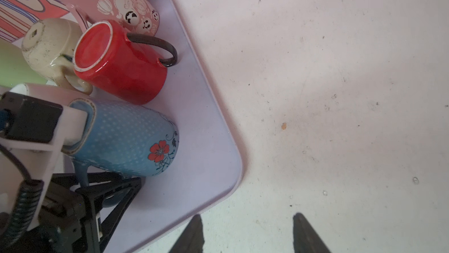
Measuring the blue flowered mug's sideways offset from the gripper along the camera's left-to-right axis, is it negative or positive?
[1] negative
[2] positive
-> [1] negative
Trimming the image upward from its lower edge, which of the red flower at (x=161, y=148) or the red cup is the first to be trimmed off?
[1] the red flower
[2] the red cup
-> [1] the red flower
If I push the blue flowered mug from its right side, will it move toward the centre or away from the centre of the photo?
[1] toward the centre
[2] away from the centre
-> [2] away from the centre
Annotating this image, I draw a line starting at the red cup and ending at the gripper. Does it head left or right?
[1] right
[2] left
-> [1] right
